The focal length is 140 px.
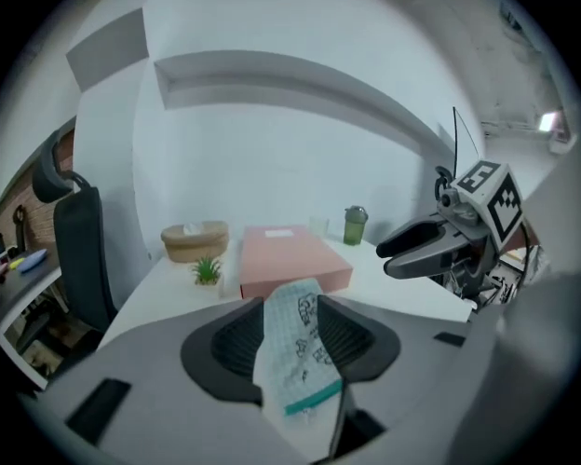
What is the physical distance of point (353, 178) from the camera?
2.339 feet

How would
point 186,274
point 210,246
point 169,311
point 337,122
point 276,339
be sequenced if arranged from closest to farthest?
point 276,339 < point 169,311 < point 186,274 < point 210,246 < point 337,122

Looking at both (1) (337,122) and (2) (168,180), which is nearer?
(2) (168,180)

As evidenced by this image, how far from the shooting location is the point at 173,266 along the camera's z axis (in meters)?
0.345

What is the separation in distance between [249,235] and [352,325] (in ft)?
1.367

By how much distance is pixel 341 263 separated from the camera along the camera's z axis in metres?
0.311

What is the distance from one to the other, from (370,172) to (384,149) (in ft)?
0.655

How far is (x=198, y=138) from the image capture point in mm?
455

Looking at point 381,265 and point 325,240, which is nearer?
point 381,265

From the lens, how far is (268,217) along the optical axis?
0.658m

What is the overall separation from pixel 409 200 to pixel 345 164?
2.333ft

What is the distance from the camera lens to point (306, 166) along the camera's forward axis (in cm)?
62.4

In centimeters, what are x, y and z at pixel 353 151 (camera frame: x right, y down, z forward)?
(34.1, -43.9, 65.9)

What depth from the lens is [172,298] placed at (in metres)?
0.239

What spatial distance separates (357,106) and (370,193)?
0.511 metres

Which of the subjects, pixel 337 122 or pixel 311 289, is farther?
pixel 337 122

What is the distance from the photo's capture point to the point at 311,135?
0.577 metres

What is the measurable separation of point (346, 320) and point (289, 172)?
636 mm

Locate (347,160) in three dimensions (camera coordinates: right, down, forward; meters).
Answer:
(0.306, -0.382, 0.669)

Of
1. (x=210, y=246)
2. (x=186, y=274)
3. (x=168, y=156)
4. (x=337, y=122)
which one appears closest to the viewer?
(x=186, y=274)

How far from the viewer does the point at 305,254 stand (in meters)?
0.343

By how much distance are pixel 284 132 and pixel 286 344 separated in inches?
27.84

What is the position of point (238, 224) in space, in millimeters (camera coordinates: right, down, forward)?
(-240, -39, 629)
